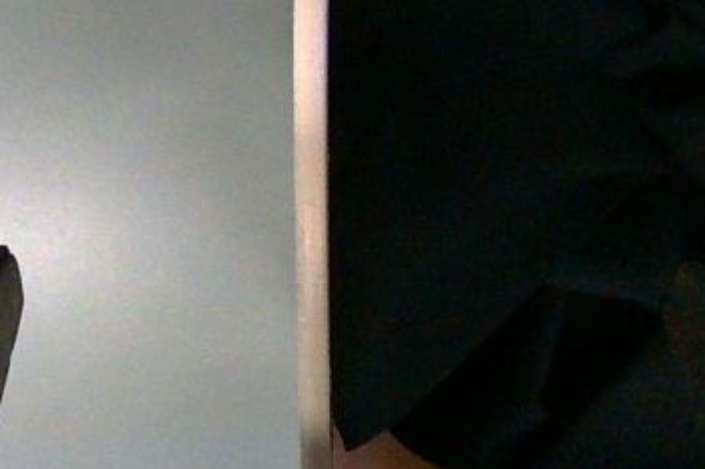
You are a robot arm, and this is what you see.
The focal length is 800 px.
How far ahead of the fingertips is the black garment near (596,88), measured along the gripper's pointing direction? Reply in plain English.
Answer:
About 158 millimeters along the axis.
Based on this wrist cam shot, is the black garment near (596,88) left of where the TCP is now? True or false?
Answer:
false
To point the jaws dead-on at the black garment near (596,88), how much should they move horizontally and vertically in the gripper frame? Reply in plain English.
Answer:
Shift 100 millimeters to the right and 52 millimeters down.
